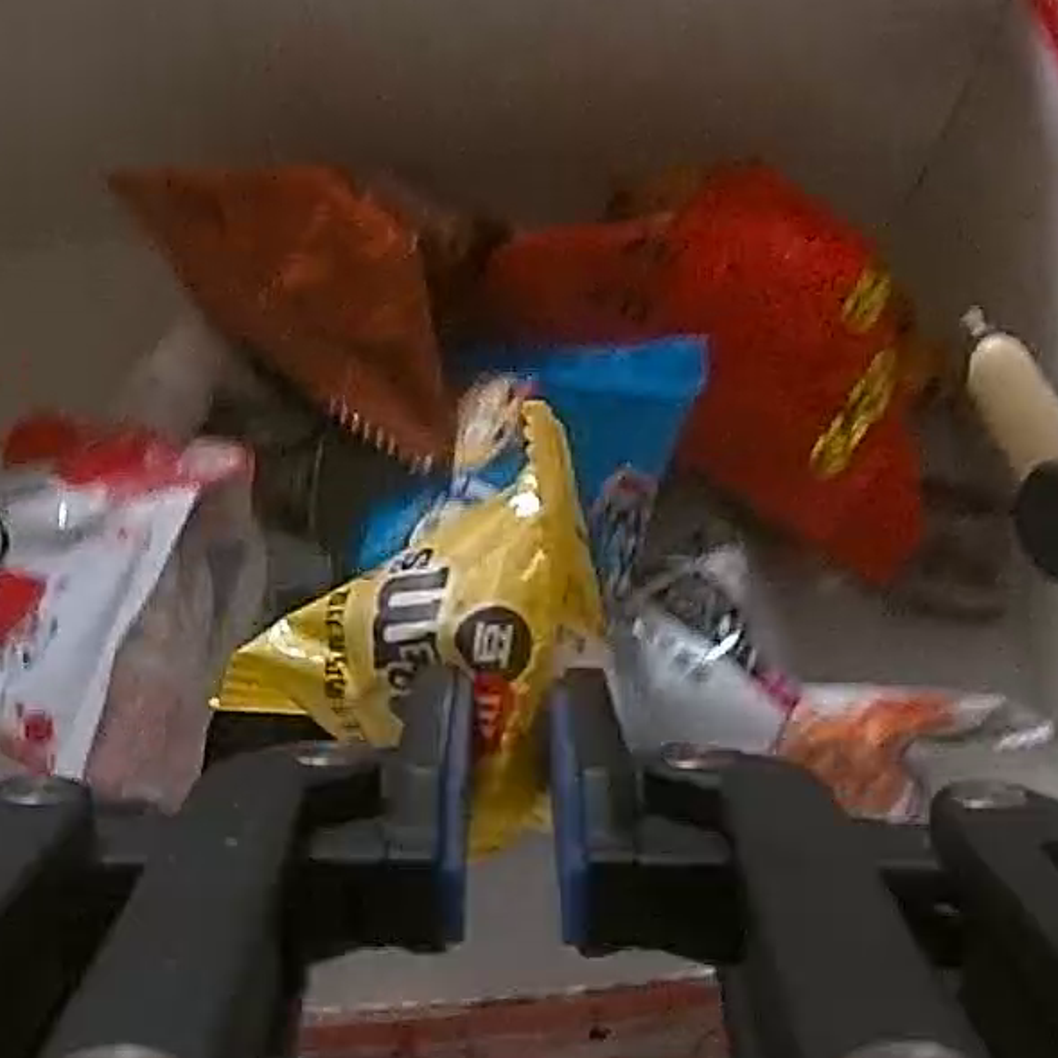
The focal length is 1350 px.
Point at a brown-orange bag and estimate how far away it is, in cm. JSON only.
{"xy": [306, 281], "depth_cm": 25.8}
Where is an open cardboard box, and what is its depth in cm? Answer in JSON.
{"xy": [421, 4], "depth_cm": 29.1}
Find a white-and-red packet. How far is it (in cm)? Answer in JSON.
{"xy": [24, 599], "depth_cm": 22.9}
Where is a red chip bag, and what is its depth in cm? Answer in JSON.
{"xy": [780, 363], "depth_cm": 27.3}
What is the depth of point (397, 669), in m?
0.149
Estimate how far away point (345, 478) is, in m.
0.261
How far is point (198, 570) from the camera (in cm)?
23.3
